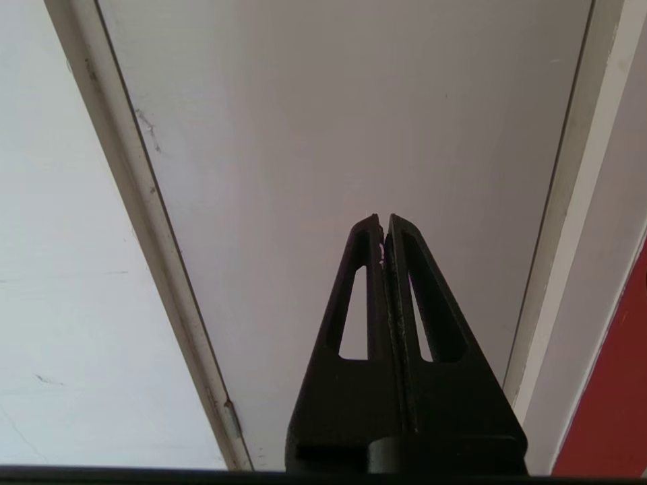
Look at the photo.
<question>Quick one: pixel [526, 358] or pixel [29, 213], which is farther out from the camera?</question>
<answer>pixel [526, 358]</answer>
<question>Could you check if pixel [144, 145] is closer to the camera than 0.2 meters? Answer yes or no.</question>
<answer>No.</answer>
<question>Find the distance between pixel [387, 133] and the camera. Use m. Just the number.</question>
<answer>0.525</answer>
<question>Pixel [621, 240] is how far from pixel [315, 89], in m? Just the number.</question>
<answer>0.451</answer>
